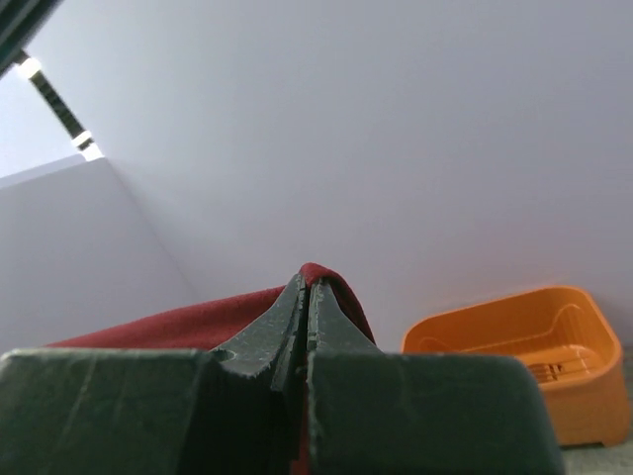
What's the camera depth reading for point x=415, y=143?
The camera is separated from point x=415, y=143 by 0.763 meters.
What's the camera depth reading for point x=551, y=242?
The camera is separated from point x=551, y=242 by 0.765 meters.
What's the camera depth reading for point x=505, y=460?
The camera is separated from point x=505, y=460 by 0.028 meters.
